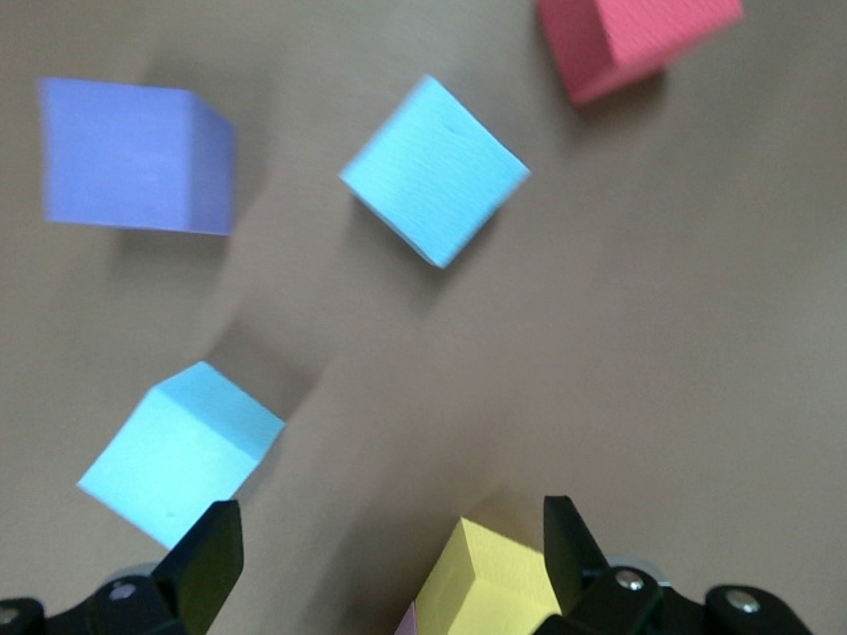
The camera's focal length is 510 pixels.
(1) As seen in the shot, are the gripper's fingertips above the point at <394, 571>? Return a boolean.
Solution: true
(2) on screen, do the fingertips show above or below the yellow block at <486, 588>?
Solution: above
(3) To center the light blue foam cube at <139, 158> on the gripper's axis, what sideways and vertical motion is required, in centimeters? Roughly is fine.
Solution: left: 11 cm, up: 12 cm
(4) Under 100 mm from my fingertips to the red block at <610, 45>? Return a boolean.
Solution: false
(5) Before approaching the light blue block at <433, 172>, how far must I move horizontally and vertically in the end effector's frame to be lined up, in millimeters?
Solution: right: 14 mm, up: 117 mm
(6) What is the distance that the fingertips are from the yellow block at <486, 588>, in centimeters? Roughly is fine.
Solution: 12 cm
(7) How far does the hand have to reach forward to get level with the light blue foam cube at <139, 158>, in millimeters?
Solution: 71 mm
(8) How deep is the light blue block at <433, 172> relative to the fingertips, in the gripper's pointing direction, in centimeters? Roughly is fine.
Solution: 8 cm
